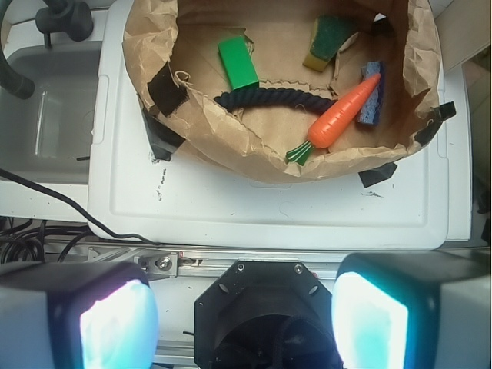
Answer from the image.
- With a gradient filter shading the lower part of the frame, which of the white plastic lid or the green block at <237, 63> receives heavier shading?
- the white plastic lid
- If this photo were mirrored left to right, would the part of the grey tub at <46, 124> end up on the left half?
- no
